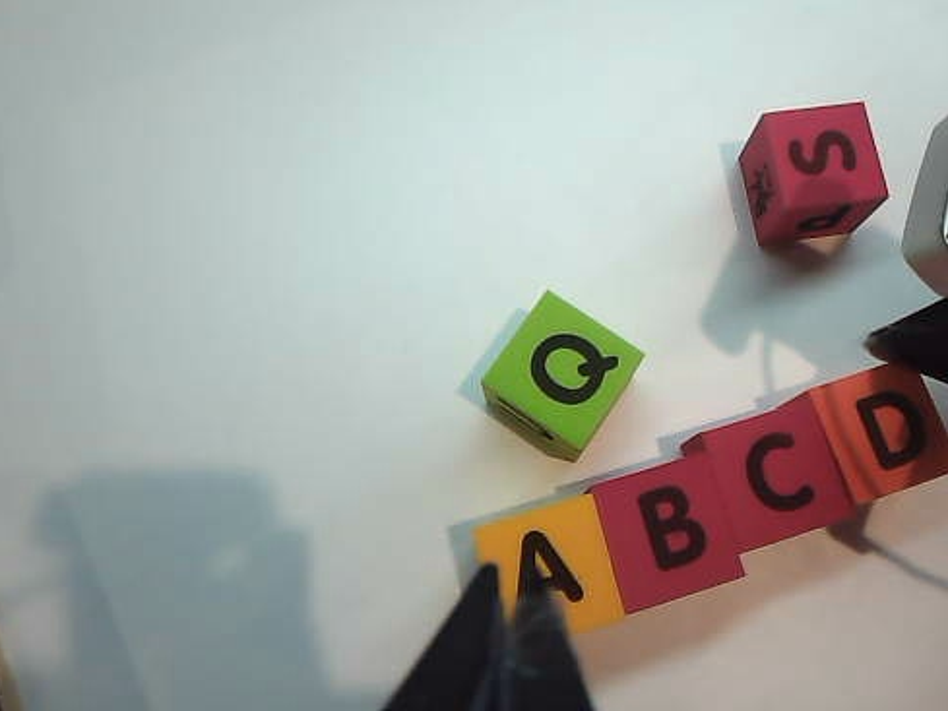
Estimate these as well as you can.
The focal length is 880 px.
Question: How far is the lime green block near x=561, y=372 from me, looking through this camera? Answer in a sentence.
Answer: It's roughly 37 centimeters from the lens.

Question: What's the actual width across the pink-red block near x=811, y=175? Tell me briefly.
Answer: Somewhere near 7 centimeters.

Question: Looking at this photo, what's the depth of the pink-red block near x=811, y=175? Tell me briefly.
Answer: About 41 centimeters.

Question: how far is the lime green block near x=561, y=372 from the pink-red block near x=811, y=175 in real life
Answer in a sentence.
Answer: That's roughly 15 centimeters.

